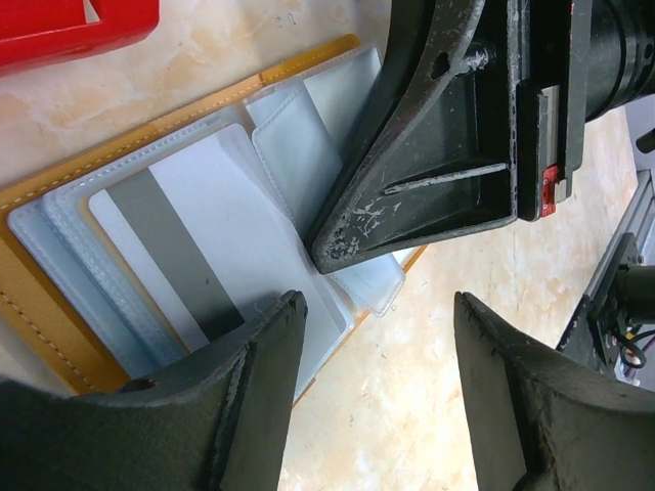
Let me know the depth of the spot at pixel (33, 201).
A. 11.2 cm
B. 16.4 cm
A
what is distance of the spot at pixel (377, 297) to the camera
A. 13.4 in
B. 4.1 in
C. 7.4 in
C
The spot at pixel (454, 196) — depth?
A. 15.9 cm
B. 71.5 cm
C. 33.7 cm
A
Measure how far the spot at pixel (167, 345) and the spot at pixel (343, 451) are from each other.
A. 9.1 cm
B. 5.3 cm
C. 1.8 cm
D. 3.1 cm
A
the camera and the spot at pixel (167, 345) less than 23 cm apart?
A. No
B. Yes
B
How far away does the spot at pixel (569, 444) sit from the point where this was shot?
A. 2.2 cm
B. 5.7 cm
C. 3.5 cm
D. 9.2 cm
B
